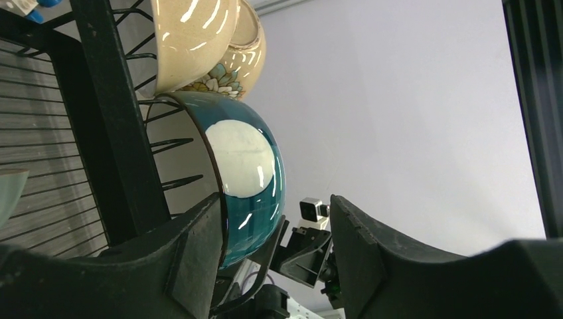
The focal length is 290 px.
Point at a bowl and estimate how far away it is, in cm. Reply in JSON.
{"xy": [212, 134], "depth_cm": 13.1}
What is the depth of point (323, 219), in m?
0.582
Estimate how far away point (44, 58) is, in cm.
37.9
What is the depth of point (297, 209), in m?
0.945
